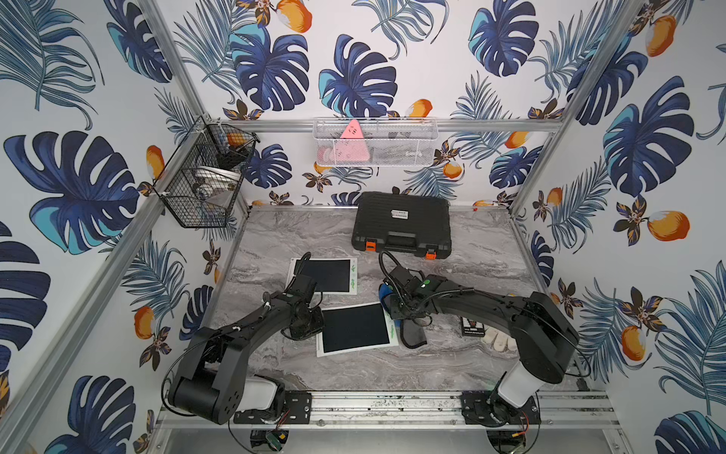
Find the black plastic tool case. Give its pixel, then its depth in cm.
(393, 222), 110.9 cm
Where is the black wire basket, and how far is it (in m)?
(201, 187), 0.848 m
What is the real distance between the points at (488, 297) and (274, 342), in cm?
65.1
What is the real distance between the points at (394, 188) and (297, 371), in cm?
78.8
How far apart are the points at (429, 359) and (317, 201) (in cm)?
79.4
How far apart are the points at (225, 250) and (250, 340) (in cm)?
77.4
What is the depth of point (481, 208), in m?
1.275
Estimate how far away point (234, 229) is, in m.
1.202
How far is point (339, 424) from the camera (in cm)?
74.6
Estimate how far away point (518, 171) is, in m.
1.135
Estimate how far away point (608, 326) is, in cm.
77.5
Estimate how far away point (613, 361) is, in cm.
76.2
